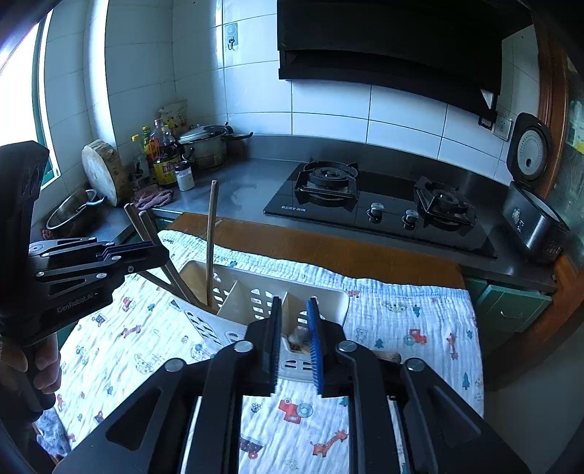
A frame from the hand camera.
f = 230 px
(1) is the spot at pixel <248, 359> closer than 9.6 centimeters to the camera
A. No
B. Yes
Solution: B
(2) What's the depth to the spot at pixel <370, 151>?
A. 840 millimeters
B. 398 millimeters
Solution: A
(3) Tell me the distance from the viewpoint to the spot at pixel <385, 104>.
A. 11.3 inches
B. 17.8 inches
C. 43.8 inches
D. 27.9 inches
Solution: D
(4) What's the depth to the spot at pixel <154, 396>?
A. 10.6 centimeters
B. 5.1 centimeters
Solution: B
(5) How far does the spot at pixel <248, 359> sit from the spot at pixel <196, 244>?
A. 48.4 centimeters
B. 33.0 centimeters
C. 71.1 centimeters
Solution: A
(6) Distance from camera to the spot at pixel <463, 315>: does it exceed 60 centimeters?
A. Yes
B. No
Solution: B
